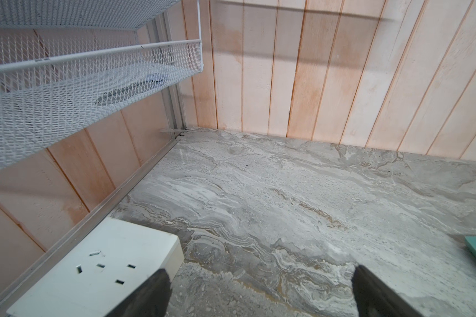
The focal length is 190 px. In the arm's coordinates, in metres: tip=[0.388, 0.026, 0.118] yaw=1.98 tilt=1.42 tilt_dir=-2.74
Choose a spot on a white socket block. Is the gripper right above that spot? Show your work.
White socket block: pixel (94, 275)
Where the gripper would land: below the image
Offset right in the image ≈ -0.135 m
Offset up in the image ≈ 0.033 m
Image right, in the arm's axes = (cos(yaw), sin(yaw)) = (cos(1.98), sin(1.98)) = (-0.398, 0.917)
Image up, in the arm's axes = (-sin(yaw), cos(yaw)) = (-0.917, -0.398)
Move = offset right × image right + offset up × image up = -0.135 × (-0.398, 0.917) + 0.033 × (-0.917, -0.398) = (0.023, -0.137) m
Goal = tip + move = (0.388, 0.026) + (0.023, -0.137) = (0.411, -0.111) m
Distance to move = √(0.023² + (-0.137)²) = 0.139 m
Lined up (within 0.02 m)? 0.139 ≥ 0.02, so no
